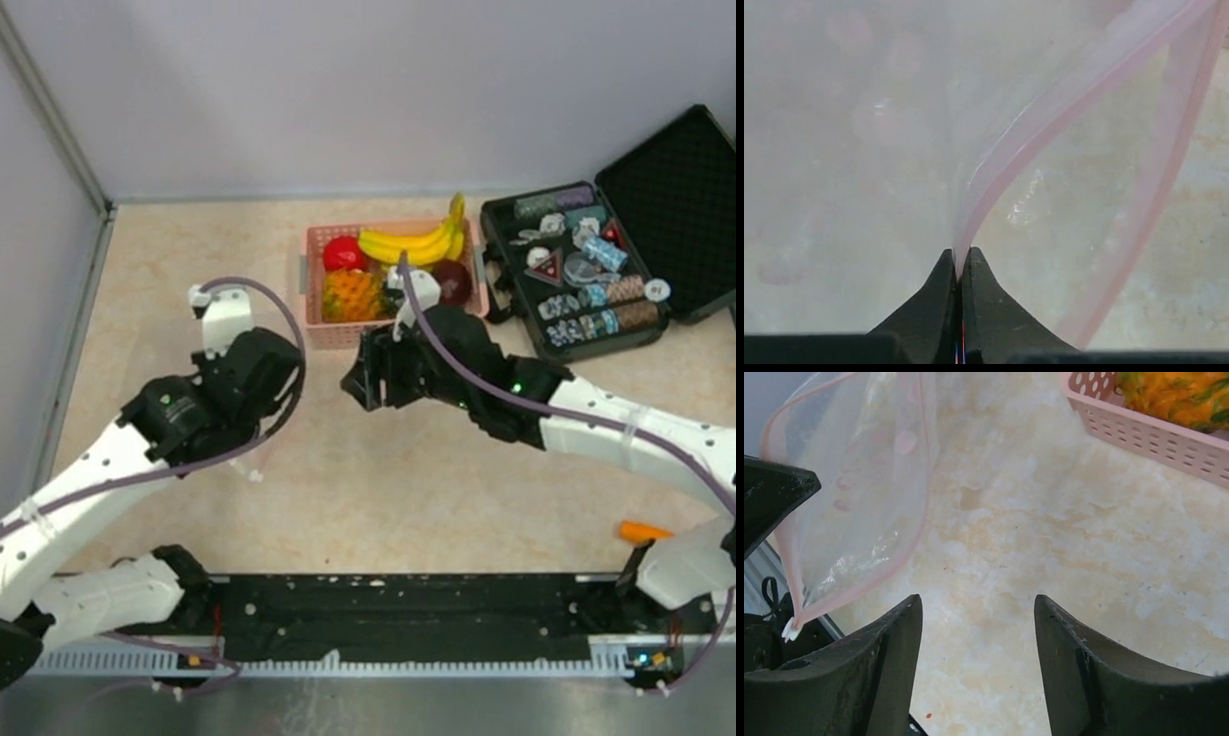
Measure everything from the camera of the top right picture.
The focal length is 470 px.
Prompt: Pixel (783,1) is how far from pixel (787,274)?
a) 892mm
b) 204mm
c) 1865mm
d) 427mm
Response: b

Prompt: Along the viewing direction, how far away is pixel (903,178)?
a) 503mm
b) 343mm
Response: b

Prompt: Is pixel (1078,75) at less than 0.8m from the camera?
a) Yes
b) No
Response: a

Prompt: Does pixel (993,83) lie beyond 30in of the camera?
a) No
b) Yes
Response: a

